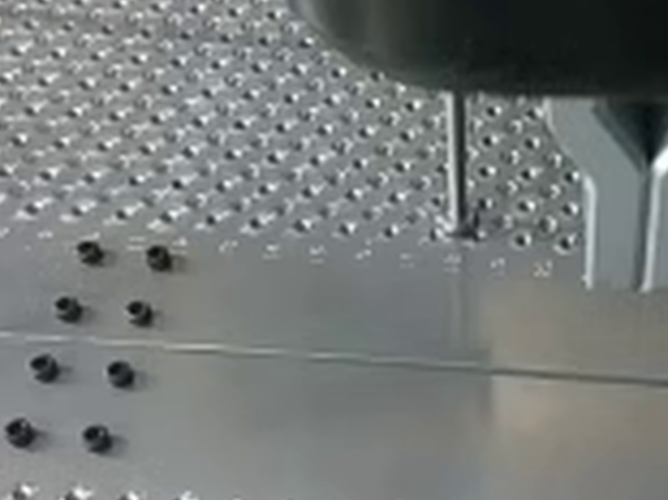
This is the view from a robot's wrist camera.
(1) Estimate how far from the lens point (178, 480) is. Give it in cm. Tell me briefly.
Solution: From where the picture was taken, point (178, 480) is about 52.4 cm away.
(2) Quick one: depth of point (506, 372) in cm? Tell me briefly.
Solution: Seen from the camera, point (506, 372) lies at a depth of 53.9 cm.
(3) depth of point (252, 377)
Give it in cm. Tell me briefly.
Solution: Measured from the camera, point (252, 377) is 55.1 cm away.
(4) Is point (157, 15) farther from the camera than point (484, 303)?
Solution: yes
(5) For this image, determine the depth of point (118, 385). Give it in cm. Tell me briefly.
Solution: The depth of point (118, 385) is 55.4 cm.
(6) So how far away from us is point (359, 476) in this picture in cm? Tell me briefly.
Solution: Relative to the camera, point (359, 476) sits at a depth of 51.7 cm.
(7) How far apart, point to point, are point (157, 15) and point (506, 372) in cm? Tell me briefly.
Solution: Between point (157, 15) and point (506, 372), the distance is 28.7 cm.
